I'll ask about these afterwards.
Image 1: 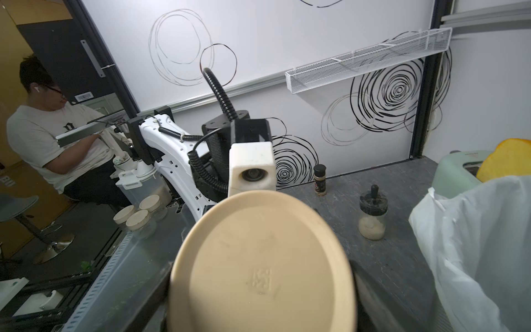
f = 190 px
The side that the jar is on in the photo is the left.
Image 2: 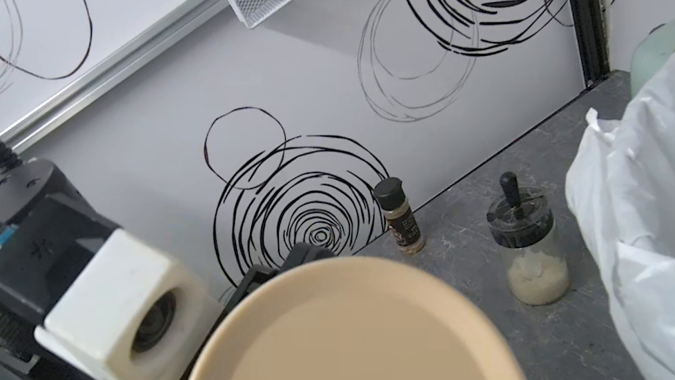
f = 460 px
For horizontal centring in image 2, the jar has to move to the left.
